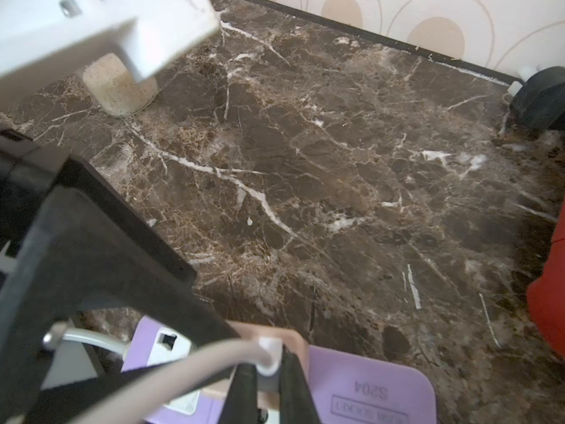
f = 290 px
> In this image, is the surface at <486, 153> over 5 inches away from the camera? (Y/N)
Y
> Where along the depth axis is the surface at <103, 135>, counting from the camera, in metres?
Roughly 0.287 metres from the viewpoint.
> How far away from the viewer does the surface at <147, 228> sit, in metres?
Estimated at 0.135 metres.
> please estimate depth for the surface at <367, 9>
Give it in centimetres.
I'd say 32.3 centimetres.
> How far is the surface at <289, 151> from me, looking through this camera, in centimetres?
Estimated at 24.8 centimetres.
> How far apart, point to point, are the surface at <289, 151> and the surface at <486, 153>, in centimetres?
About 14.9 centimetres.
